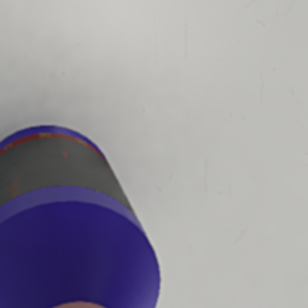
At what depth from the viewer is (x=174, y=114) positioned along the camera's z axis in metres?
0.287

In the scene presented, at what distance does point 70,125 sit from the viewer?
0.276m

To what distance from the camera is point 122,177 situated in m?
0.291

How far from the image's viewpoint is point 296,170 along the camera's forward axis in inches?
12.38

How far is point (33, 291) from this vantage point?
0.538 feet

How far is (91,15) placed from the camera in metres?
0.264
